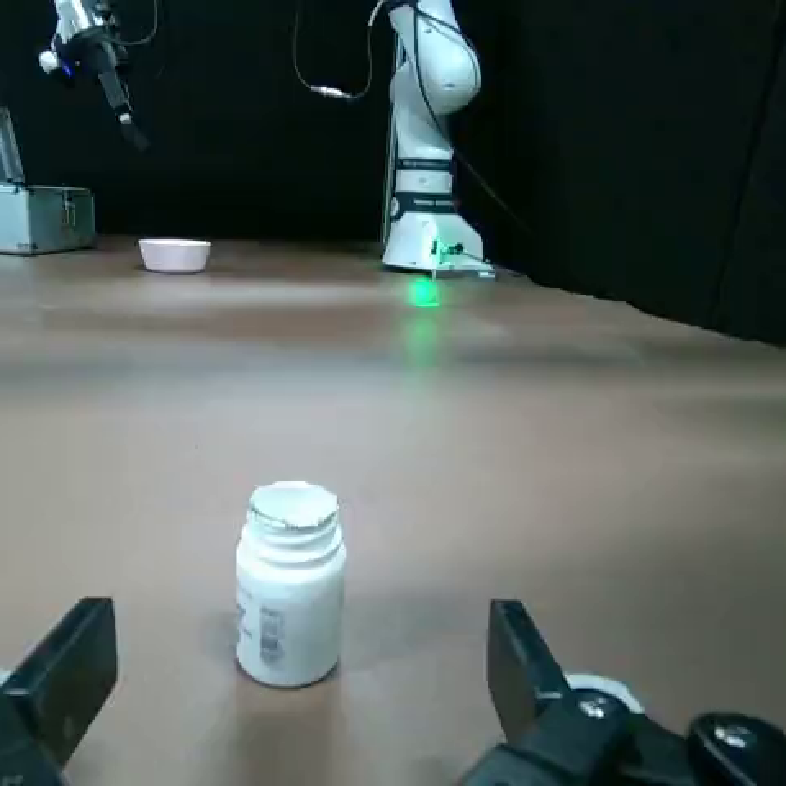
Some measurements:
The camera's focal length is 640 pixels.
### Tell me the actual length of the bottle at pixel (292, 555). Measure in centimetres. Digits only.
6.1

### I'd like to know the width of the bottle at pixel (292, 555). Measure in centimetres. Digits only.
3.1

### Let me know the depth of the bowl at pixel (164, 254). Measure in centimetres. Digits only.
104.1

